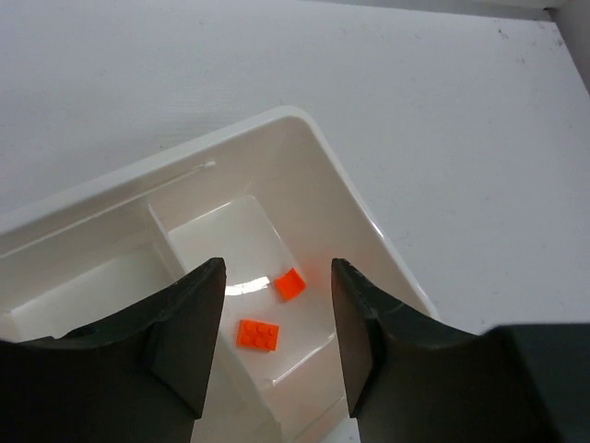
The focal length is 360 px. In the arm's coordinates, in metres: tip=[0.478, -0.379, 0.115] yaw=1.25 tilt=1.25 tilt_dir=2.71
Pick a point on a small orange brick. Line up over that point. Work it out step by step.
Small orange brick: at (254, 334)
Going straight down, the gripper lands at: (241, 299)
Error right in the image ≈ 0.009 m
Error up in the image ≈ -0.022 m
Image right, in the arm's axes = (cos(yaw), sin(yaw)) = (cos(1.25), sin(1.25)) = (0.315, 0.949)
Image up, in the arm's axes = (-sin(yaw), cos(yaw)) = (-0.949, 0.315)
Move = error right × image right + error up × image up = 0.009 × (0.315, 0.949) + (-0.022) × (-0.949, 0.315) = (0.024, 0.002) m
Target = tip + move = (0.478, -0.379) + (0.024, 0.002) = (0.502, -0.377) m
Distance to move = √(0.024² + 0.002²) = 0.024 m
Lined up before moving (within 0.02 m)? 0.024 ≥ 0.02, so no
